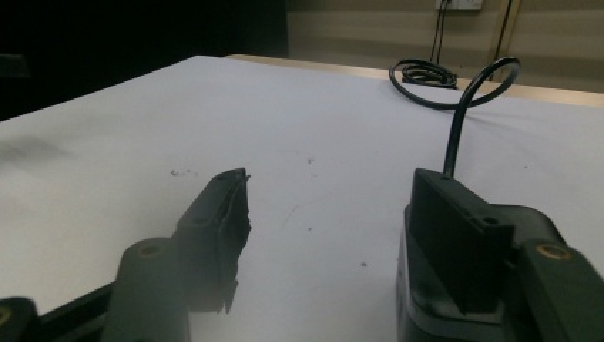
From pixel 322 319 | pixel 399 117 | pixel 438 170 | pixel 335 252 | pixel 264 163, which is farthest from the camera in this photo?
pixel 399 117

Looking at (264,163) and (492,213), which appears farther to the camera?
(264,163)

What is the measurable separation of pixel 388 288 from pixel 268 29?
1.34m

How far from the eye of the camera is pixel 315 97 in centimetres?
41.4

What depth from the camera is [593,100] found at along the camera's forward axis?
1.218 ft

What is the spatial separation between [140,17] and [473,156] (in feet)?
2.97

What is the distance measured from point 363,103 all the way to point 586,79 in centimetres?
122.5

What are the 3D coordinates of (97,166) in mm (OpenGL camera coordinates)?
(-213, 5, -322)

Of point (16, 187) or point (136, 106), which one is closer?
point (16, 187)

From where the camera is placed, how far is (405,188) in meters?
0.24

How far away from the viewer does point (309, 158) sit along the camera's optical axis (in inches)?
11.49

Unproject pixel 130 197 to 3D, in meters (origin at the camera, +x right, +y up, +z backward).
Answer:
(-0.150, -0.024, -0.271)

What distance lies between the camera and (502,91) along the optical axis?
287 millimetres

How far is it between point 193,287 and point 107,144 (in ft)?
1.17

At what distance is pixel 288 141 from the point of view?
0.32m

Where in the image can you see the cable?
[462,107]

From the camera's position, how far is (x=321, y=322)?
0.532 feet

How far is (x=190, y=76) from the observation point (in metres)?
0.56
